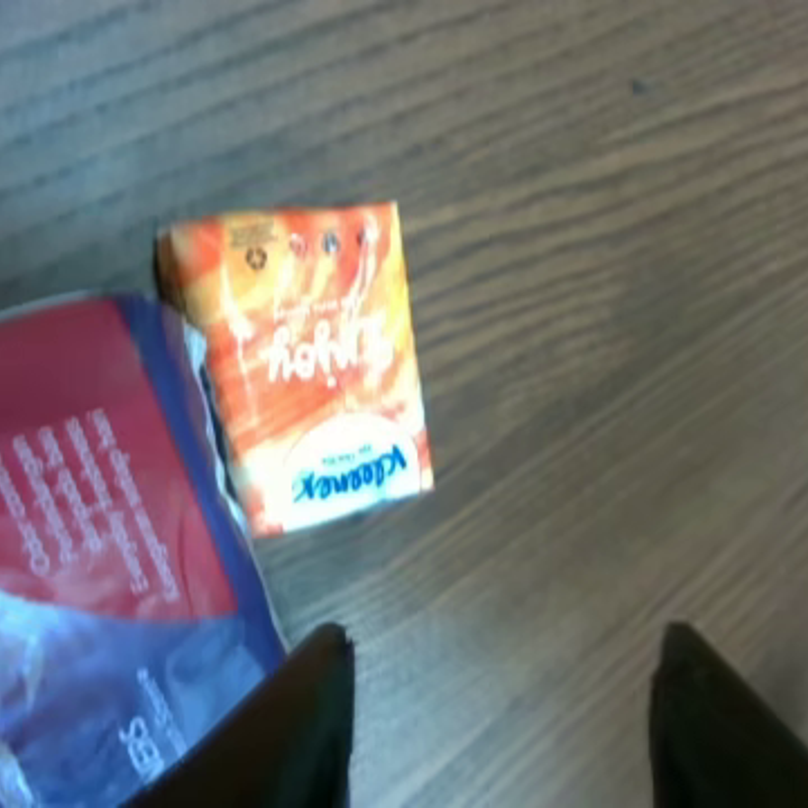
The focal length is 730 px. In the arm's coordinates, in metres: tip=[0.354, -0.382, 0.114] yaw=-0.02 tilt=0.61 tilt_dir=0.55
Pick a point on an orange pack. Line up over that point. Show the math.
Orange pack: at (288, 281)
Spot straight below the gripper: (296, 504)
Gap right in the image ≈ 0.000 m
Gap up in the image ≈ 0.051 m
Image right, in the arm's axes = (cos(yaw), sin(yaw)) = (cos(-0.02), sin(-0.02)) = (1.000, -0.020)
Image up, in the arm's axes = (-sin(yaw), cos(yaw)) = (0.020, 1.000)
Move = gap right * image right + gap up * image up = 0.000 * (1.000, -0.020) + 0.051 * (0.020, 1.000) = (0.001, 0.051) m
Goal = tip + move = (0.354, -0.382) + (0.001, 0.051) = (0.355, -0.331) m
Distance to move = sqrt(0.001^2 + 0.051^2) = 0.051 m
Lined up before the move (within 0.02 m)? 0.051 >= 0.02, so no
